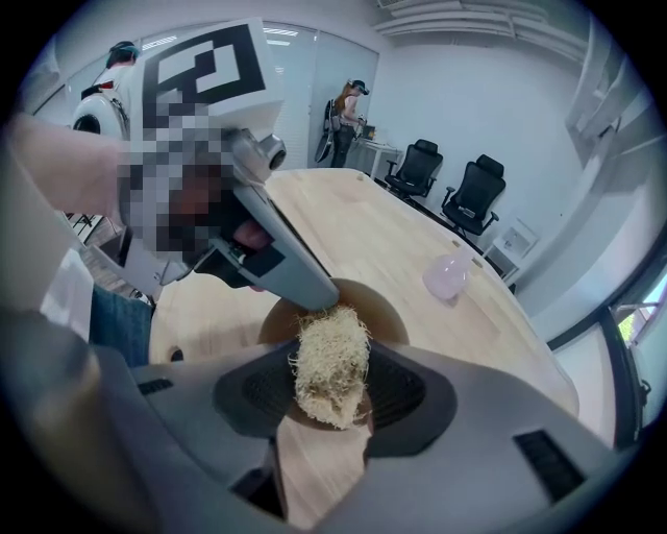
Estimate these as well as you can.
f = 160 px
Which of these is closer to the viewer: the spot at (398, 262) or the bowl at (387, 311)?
the bowl at (387, 311)
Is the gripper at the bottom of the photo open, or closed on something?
Closed on a pale, stringy object
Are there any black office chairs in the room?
Yes, there are black office chairs near the wall.
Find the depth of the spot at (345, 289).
approximately 12.2 cm
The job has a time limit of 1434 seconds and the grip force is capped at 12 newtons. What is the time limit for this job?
The time limit is 1434 seconds.
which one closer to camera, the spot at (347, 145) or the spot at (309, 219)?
the spot at (309, 219)
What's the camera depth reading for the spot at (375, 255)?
approximately 31.5 cm
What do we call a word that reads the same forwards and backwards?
A palindrome
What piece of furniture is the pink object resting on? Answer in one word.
Table
